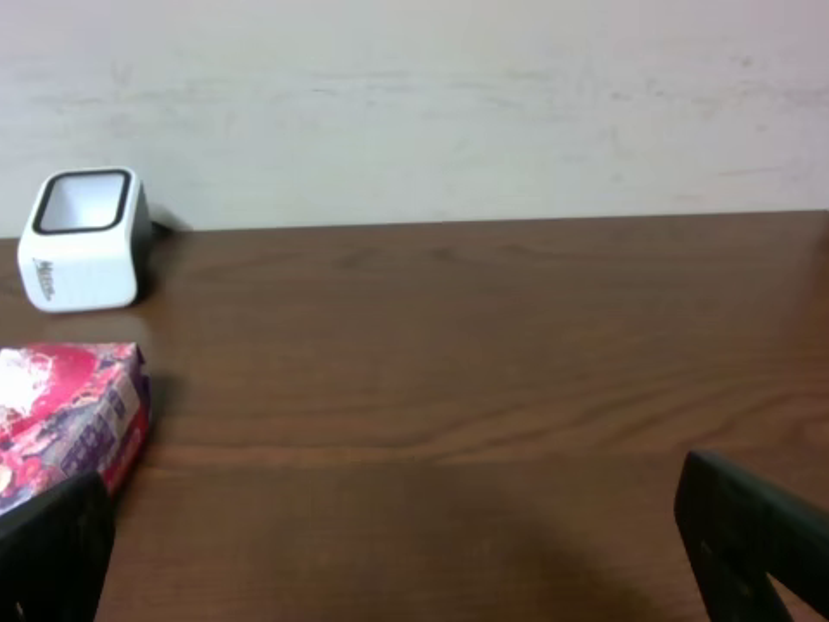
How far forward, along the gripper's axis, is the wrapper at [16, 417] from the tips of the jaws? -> 15.4 centimetres
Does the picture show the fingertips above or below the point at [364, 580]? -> above
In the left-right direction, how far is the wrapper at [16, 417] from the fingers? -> left 18.1 centimetres
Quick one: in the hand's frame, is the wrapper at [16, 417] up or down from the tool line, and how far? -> down 9.1 centimetres
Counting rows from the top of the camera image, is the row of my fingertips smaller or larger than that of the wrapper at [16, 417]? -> larger
